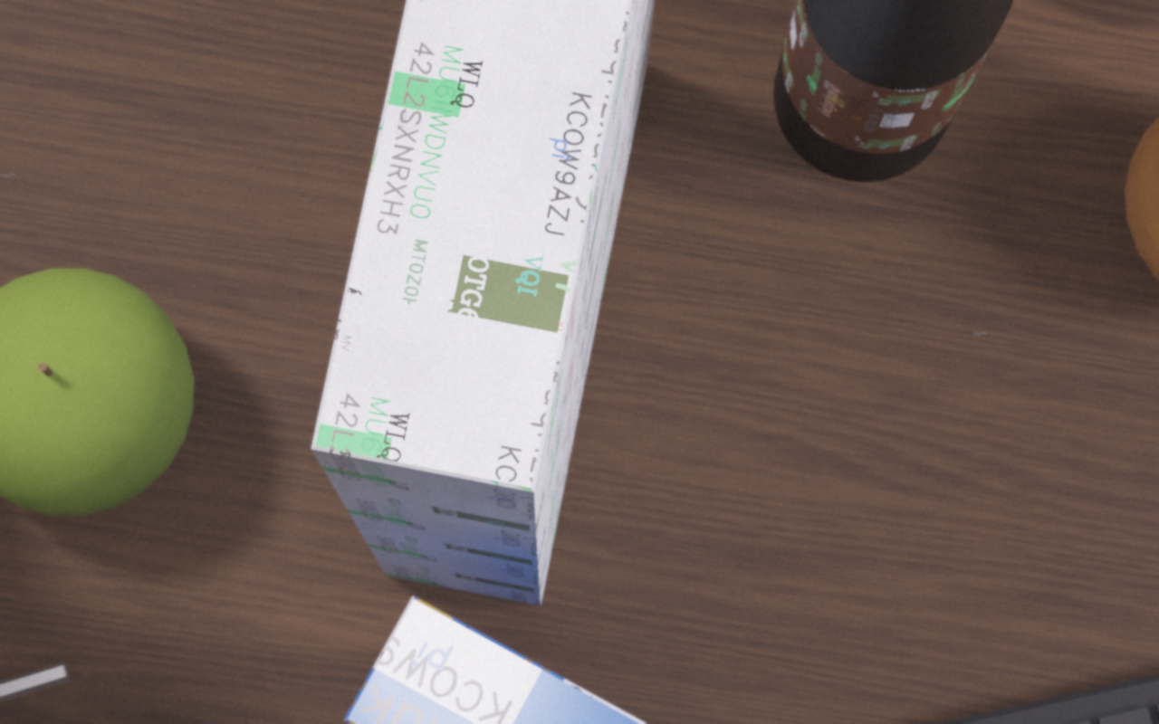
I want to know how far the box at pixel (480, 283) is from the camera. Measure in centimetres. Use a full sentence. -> The camera sees the box at pixel (480, 283) at a depth of 65.1 centimeters.
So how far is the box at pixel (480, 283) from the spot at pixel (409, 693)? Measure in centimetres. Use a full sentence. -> The spot at pixel (409, 693) lies at a distance from the box at pixel (480, 283) of about 13.5 centimeters.
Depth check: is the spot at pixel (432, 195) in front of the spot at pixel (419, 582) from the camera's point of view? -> yes
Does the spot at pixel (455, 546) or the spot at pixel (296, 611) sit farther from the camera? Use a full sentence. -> In this photo, of the spot at pixel (455, 546) and the spot at pixel (296, 611), the more distant one is the spot at pixel (296, 611).
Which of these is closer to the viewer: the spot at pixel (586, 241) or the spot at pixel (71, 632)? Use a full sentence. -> For the spot at pixel (586, 241) versus the spot at pixel (71, 632), closer to the camera is the spot at pixel (586, 241).
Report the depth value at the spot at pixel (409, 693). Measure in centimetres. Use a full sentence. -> The spot at pixel (409, 693) lies at roughly 73.6 centimeters from the camera.
